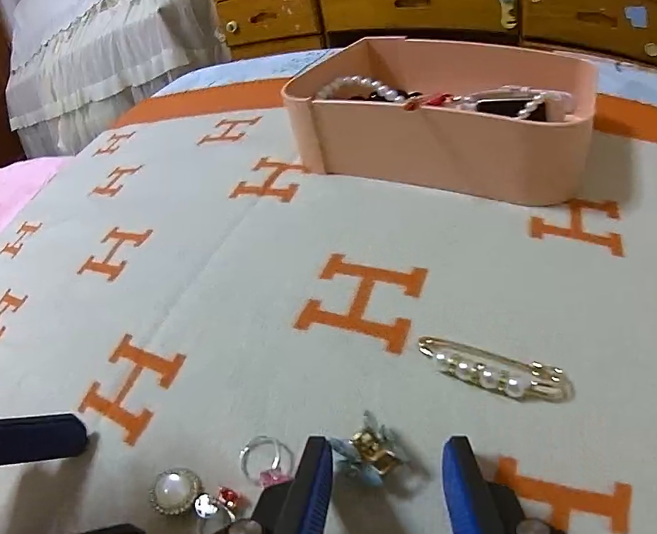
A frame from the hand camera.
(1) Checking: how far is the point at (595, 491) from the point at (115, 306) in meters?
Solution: About 0.230m.
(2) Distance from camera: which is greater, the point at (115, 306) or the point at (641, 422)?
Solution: I think the point at (115, 306).
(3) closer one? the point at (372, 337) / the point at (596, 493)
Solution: The point at (596, 493) is closer to the camera.
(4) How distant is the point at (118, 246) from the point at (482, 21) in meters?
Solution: It comes to 0.912m.
